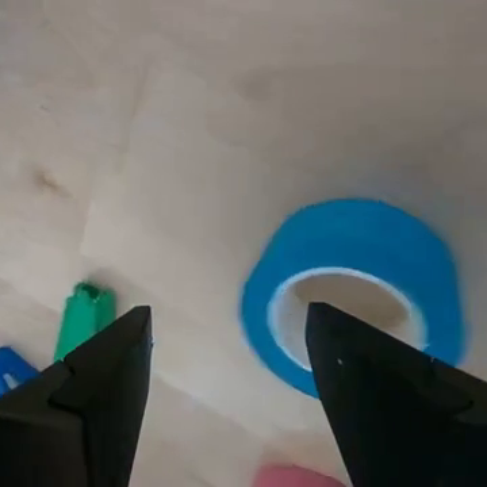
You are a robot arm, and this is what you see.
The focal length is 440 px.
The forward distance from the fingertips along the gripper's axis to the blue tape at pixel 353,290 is 3 cm.
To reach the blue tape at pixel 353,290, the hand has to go right.
